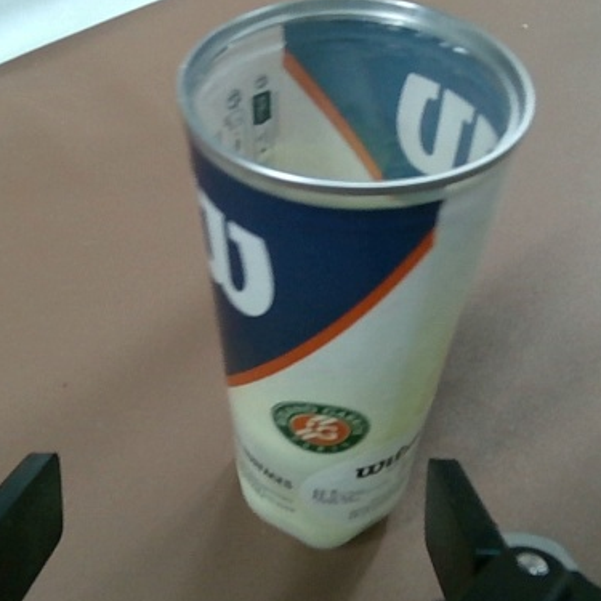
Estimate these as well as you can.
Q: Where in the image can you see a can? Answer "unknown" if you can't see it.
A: (350, 271)
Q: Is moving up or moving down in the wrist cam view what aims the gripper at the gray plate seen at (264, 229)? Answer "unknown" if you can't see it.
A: unknown
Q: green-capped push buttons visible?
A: No.
